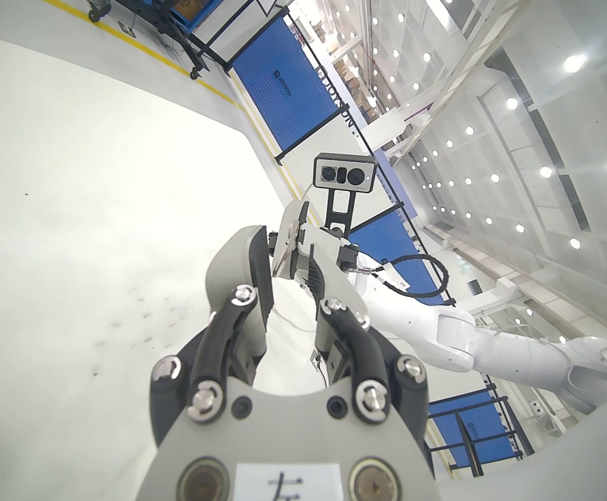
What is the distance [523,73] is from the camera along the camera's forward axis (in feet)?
9.919

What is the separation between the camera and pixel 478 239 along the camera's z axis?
20.946 ft

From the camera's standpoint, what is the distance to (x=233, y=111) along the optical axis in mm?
2717

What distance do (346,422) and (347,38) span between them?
766.1 cm

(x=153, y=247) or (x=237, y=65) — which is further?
(x=237, y=65)

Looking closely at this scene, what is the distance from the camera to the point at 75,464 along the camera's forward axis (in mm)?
144

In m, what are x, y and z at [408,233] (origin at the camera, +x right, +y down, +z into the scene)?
(1.440, -0.225, 2.833)

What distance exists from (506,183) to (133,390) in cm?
693.8

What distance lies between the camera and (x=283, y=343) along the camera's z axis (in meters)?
0.428

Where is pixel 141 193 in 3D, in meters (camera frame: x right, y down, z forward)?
(-0.204, -0.077, 0.295)

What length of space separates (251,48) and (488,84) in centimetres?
447.3

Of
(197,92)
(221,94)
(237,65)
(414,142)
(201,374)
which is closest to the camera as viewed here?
(201,374)

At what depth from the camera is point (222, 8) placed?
94.22 inches

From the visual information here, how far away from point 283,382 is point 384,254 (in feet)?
9.487

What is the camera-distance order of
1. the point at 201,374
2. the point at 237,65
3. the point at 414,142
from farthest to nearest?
the point at 414,142
the point at 237,65
the point at 201,374

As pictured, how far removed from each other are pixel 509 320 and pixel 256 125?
23.678ft

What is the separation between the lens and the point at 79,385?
169 mm

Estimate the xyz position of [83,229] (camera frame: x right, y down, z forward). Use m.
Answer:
(-0.214, -0.022, 0.218)

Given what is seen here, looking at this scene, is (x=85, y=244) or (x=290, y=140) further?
(x=290, y=140)

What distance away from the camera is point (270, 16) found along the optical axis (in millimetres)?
2732

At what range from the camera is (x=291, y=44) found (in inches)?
111.26

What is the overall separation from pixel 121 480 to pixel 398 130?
6598mm
